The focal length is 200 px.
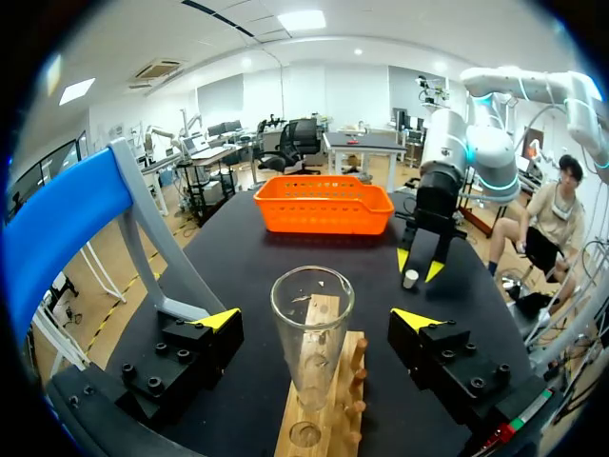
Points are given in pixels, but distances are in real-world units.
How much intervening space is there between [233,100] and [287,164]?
4.020m

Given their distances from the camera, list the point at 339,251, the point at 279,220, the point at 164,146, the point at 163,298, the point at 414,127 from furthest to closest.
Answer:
the point at 414,127 → the point at 164,146 → the point at 279,220 → the point at 339,251 → the point at 163,298

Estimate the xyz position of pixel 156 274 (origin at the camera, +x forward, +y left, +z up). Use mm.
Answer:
(1385, 1413, -327)

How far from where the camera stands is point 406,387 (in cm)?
17.2

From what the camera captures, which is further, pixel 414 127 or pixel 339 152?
pixel 414 127

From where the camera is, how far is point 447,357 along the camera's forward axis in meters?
0.061

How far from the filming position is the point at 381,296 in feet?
0.975

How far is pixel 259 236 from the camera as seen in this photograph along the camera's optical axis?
17.44 inches

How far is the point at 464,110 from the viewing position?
135.13 inches

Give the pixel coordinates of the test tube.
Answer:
[312, 329]

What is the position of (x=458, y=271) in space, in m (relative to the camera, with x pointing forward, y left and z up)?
(0.324, -0.287, -0.067)

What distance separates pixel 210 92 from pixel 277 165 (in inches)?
184.74

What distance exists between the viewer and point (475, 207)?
2276 mm

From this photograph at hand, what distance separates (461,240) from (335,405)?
0.457 meters

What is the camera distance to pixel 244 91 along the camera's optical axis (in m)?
4.081

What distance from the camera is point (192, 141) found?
5.551ft

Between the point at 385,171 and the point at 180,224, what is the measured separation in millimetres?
3401

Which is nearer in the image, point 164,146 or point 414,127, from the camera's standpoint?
point 164,146
